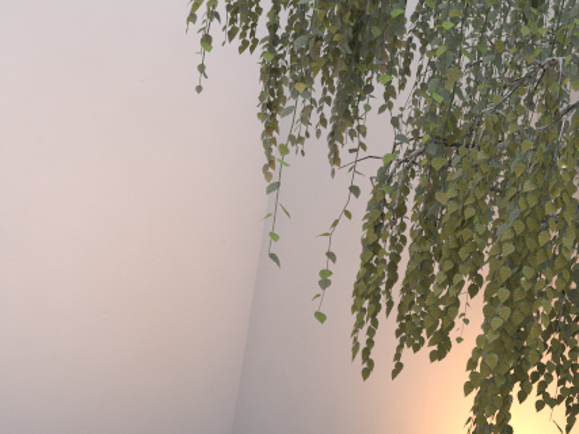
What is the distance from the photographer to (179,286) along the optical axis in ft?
15.2

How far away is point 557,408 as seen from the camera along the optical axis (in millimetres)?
3533

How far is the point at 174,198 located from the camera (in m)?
4.62

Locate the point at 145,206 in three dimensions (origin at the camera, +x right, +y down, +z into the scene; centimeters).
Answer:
(-53, -3, 454)

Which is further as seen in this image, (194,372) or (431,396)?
(194,372)

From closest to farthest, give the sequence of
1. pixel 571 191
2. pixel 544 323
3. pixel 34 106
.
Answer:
pixel 544 323 < pixel 571 191 < pixel 34 106

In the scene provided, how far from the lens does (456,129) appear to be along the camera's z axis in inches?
88.0

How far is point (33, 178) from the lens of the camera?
4.26 m

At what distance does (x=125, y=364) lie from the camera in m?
4.50

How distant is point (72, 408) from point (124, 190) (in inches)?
32.5

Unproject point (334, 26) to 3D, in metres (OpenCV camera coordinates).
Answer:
(0.09, -0.39, 2.39)

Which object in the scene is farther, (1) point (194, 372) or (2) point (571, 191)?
(1) point (194, 372)

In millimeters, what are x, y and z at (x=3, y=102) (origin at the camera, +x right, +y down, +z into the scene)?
(-961, -382, 4190)

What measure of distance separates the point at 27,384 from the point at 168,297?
0.63 metres

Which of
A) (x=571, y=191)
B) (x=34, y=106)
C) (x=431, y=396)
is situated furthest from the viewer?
(x=34, y=106)

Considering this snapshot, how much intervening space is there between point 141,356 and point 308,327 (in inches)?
25.2

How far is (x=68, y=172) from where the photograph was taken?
4343 millimetres

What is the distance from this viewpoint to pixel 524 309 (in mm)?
1641

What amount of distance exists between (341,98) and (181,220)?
208 cm

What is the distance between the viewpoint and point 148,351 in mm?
4557

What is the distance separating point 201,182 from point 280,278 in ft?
1.64

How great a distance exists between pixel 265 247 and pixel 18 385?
1141mm
